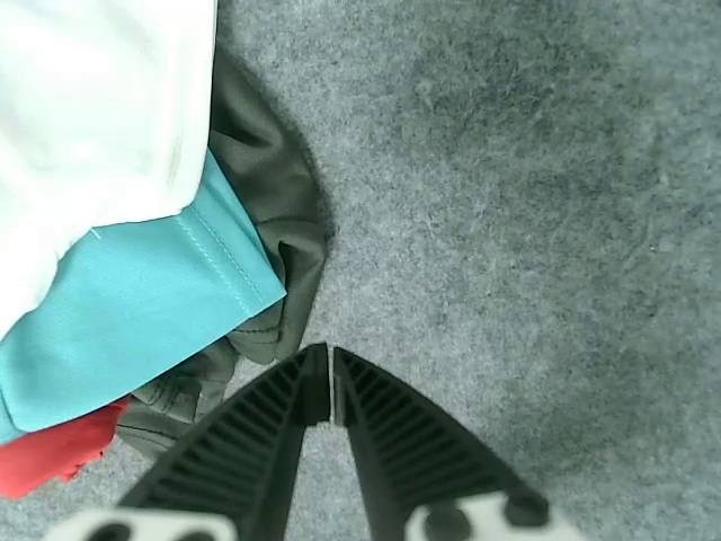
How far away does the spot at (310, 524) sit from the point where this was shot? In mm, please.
263
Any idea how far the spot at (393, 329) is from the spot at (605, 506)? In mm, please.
139
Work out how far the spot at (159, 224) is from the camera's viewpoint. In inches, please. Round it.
7
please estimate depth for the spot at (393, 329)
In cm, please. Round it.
24
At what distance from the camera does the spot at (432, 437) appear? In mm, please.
94
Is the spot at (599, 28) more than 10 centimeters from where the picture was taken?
Yes
